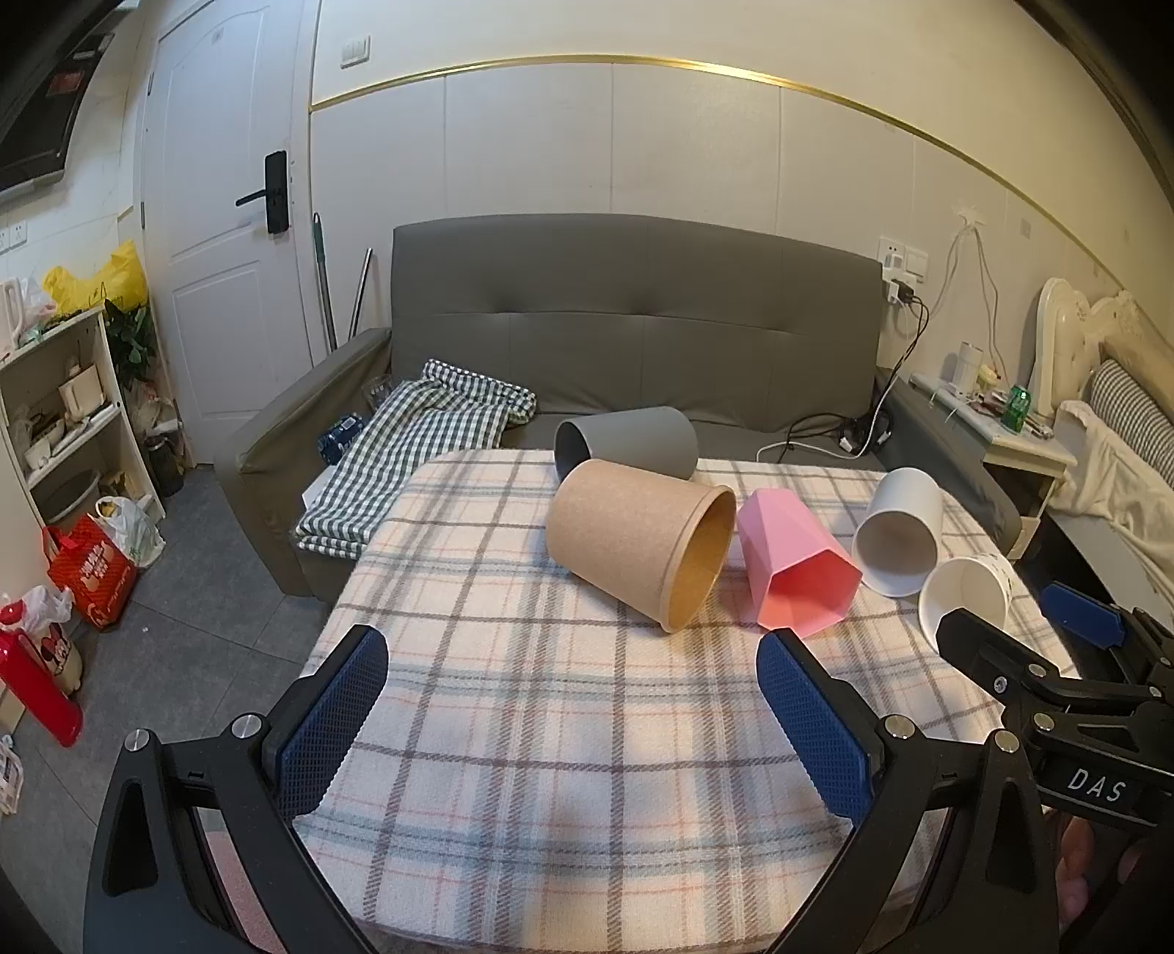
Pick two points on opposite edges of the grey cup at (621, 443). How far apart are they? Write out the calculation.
Physical size ≈ 11.6 cm
Endpoints: (553, 445), (697, 442)
Apparent size = √((697 − 553)² + (445 − 442)²) = 144 px
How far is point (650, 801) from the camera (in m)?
0.169
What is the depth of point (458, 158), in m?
0.811
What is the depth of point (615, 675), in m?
0.229
